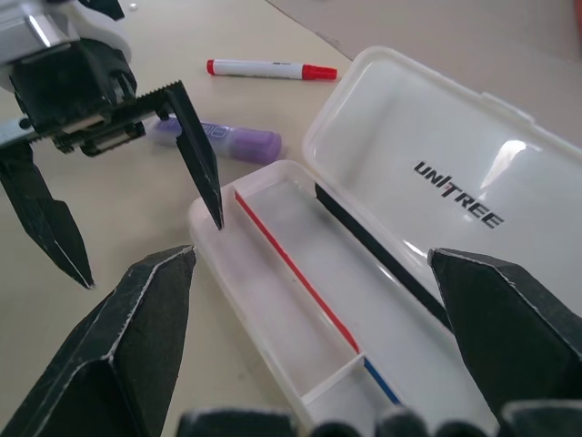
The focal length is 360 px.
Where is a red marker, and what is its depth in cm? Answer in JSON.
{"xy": [219, 67], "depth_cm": 34.8}
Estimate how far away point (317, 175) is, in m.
0.250
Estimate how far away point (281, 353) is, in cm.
18.4
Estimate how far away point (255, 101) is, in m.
0.323
